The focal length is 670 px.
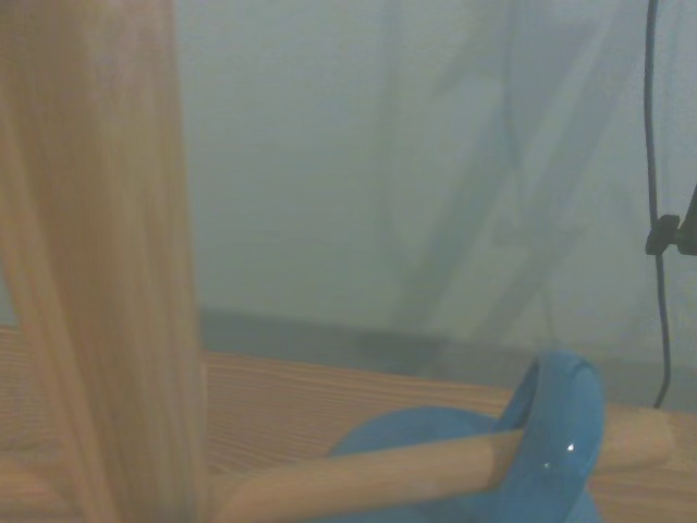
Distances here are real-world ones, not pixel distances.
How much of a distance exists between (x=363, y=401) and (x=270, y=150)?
0.32 metres

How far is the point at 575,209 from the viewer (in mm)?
641

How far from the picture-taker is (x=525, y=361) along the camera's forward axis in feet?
2.56

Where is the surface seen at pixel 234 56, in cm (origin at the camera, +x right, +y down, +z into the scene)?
(-9.6, -18.0, 57.9)

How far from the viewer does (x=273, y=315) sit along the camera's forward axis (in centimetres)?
77.7

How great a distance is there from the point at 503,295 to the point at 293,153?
0.897ft

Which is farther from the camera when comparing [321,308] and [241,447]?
[321,308]

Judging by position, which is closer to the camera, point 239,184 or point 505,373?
point 239,184

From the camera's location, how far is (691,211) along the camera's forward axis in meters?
0.47

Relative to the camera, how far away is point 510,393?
1.324ft

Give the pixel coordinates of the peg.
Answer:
(413, 470)

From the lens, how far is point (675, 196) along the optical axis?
61.7cm

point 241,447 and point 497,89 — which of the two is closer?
point 241,447

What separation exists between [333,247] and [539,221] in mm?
209

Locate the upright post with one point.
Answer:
(98,271)

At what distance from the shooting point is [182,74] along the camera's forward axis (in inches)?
23.48

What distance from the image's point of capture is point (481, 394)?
402 millimetres

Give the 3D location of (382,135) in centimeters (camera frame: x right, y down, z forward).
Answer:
(3.3, -11.8, 61.2)

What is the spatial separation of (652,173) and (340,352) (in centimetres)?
43.4

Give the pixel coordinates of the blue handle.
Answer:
(560, 435)
